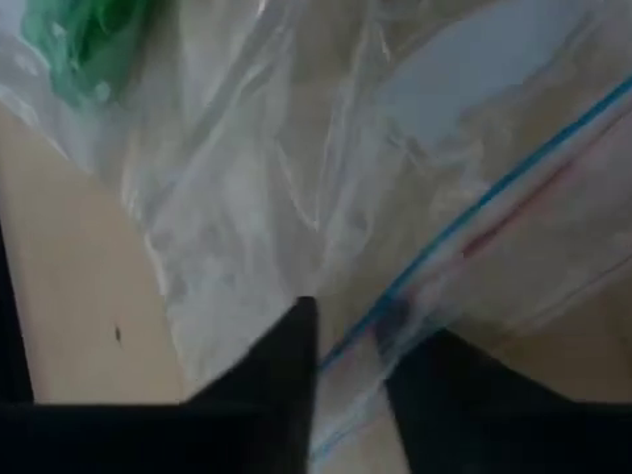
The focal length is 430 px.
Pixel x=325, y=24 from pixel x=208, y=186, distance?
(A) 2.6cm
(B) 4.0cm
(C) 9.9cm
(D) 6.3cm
(D) 6.3cm
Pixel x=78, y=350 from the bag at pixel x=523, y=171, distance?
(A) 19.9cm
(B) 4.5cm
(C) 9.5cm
(A) 19.9cm
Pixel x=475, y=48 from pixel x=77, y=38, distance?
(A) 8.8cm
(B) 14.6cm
(B) 14.6cm
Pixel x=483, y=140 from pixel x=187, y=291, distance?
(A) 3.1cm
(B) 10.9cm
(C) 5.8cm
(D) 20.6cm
(B) 10.9cm
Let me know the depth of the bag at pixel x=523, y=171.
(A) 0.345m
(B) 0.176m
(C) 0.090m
(C) 0.090m
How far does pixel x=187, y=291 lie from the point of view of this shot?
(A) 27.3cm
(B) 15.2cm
(B) 15.2cm
